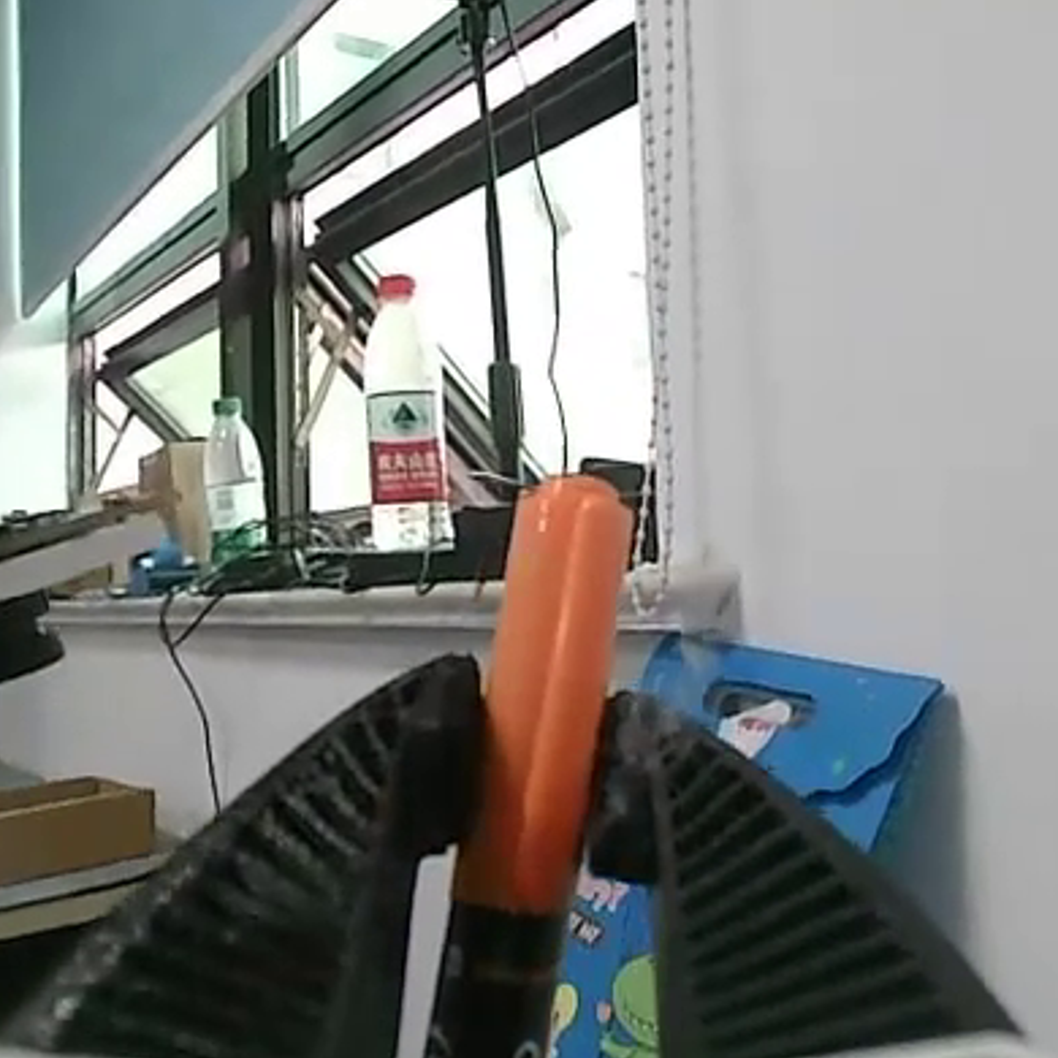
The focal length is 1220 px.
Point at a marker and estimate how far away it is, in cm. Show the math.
Position in the image: (519, 861)
Opposite edges: (481, 793), (585, 811)
Size in the image = sqrt((585 - 481)**2 + (811 - 793)**2) = 106 px
Actual size ~ 1.1 cm
Distance = focal length * actual size / size in the image = 1220 * 1.1 / 106 = 12.7 cm
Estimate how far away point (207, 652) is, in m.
1.358
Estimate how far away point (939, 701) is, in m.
0.554
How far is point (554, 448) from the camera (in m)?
1.159
